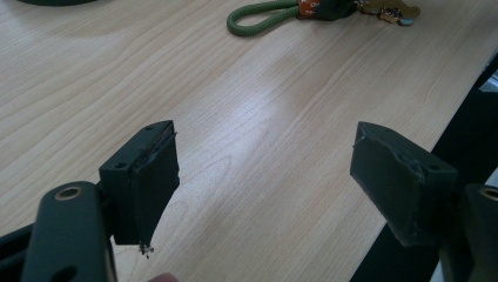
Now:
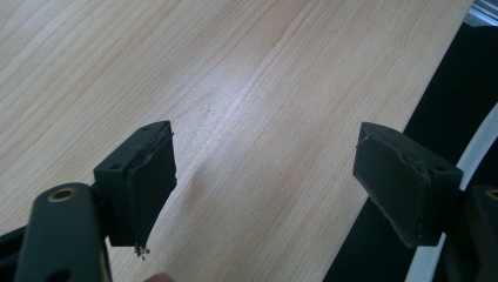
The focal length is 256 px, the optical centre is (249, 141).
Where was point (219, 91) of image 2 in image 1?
[276, 118]
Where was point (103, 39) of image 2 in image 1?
[191, 69]
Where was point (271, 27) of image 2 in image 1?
[319, 75]
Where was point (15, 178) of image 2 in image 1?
hidden
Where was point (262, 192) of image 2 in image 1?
[306, 199]
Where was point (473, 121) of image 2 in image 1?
[481, 166]
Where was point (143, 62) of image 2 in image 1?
[220, 90]
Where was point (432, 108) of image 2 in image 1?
[446, 151]
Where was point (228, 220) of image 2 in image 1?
[277, 218]
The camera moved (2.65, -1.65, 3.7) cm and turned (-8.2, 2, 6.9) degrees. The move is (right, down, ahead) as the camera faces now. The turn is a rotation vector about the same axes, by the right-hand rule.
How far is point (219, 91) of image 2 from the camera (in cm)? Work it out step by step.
In image 1: (276, 118)
Lens distortion: small
With the camera's turn undone = (276, 118) rotated by (8.2, -2, -6.9) degrees = (262, 78)
Parallax in x = 262 - 219 = 43 px
Pixels from centre = 262 - 249 = 13 px
Depth = (focal length * move right - pixels from centre * move ahead) / parallax = (256 * 2.65 - 13 * 3.7) / 43 = (678.4 - 48.1) / 43 = 630.3 / 43 = 14.7 cm
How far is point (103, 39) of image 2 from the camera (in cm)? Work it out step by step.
In image 1: (191, 69)
Lens distortion: small
With the camera's turn undone = (191, 69) rotated by (8.2, -2, -6.9) degrees = (167, 35)
Parallax in x = 167 - 103 = 64 px
Pixels from centre = 167 - 249 = -82 px
Depth = (focal length * move right - pixels from centre * move ahead) / parallax = (256 * 2.65 - (-82) * 3.7) / 64 = (678.4 - (-303.4)) / 64 = 981.8 / 64 = 15.3 cm
